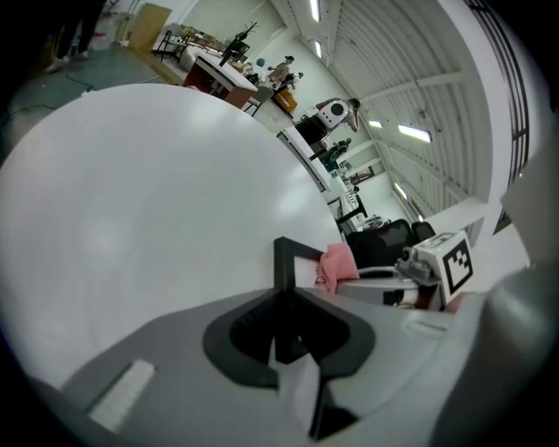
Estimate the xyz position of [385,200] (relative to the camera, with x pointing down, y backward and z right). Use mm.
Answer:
(-1104, -5235, 4743)

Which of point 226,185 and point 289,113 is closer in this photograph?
point 226,185

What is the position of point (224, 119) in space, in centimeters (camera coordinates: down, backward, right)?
(-15.7, -15.6, -8.9)

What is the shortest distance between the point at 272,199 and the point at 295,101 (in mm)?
6586

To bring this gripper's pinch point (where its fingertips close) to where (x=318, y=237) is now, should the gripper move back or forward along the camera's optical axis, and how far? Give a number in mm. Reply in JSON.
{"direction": "forward", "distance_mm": 118}

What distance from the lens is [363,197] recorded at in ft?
18.17

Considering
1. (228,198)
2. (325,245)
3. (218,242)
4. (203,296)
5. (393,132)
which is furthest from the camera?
(393,132)

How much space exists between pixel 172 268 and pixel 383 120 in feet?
18.65

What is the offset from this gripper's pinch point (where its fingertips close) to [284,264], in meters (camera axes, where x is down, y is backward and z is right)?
(-0.015, -0.013, -0.008)

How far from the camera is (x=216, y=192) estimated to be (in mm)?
112

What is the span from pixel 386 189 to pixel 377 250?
5.82m

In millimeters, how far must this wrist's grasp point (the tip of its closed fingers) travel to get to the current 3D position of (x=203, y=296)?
73

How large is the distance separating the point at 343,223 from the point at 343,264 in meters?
1.37

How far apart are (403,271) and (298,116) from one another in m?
6.74

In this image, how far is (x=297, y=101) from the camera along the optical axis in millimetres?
4423

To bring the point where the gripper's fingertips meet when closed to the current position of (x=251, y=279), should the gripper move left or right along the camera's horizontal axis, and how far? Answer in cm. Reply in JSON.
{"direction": "left", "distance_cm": 3.6}

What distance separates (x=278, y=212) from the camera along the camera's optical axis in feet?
0.55

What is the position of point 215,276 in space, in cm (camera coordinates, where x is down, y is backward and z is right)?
(3.9, -8.7, -5.1)

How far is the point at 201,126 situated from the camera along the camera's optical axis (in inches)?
4.75

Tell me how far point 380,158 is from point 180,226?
22.337ft

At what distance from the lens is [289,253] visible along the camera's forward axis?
13.3 centimetres

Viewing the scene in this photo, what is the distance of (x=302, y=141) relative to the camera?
1206 millimetres

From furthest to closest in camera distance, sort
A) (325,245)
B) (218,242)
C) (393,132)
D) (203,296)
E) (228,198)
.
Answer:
1. (393,132)
2. (325,245)
3. (228,198)
4. (218,242)
5. (203,296)

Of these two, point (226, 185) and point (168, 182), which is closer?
point (168, 182)

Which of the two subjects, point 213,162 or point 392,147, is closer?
point 213,162

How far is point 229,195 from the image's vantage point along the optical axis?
12.2 centimetres

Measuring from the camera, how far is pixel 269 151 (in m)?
0.21
